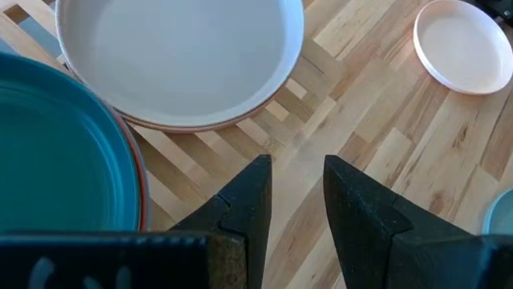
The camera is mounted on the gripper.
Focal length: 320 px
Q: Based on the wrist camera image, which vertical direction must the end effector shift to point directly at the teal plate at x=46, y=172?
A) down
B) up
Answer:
A
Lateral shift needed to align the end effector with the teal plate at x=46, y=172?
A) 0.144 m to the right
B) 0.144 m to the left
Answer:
B
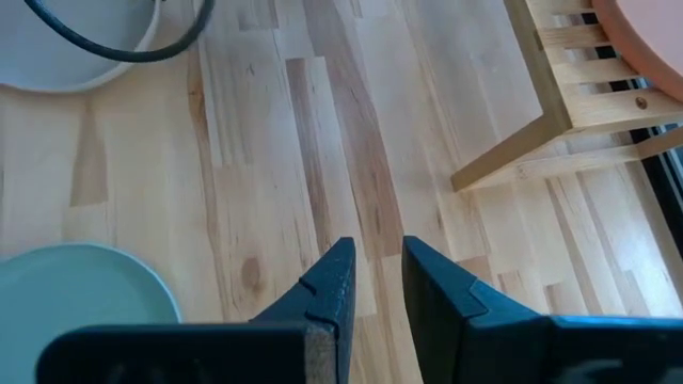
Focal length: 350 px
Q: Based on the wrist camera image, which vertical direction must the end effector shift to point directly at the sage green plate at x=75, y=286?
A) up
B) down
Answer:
B
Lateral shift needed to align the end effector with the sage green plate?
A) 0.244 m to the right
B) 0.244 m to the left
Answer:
B
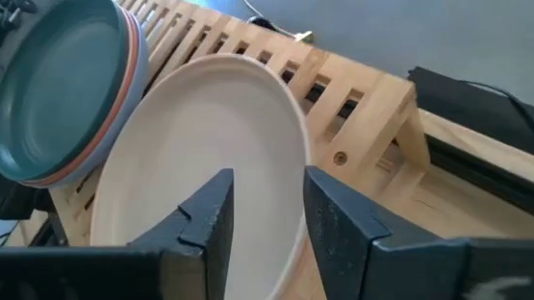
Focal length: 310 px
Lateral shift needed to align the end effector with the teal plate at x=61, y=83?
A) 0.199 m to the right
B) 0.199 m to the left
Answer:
B
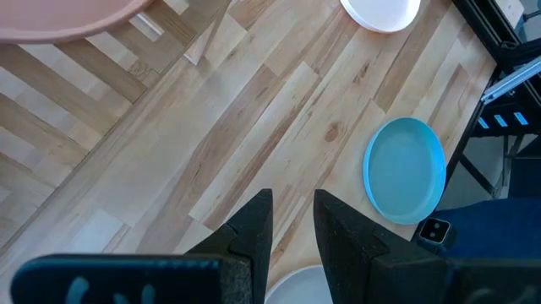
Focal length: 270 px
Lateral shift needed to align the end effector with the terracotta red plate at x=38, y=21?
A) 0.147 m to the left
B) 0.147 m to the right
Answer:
A
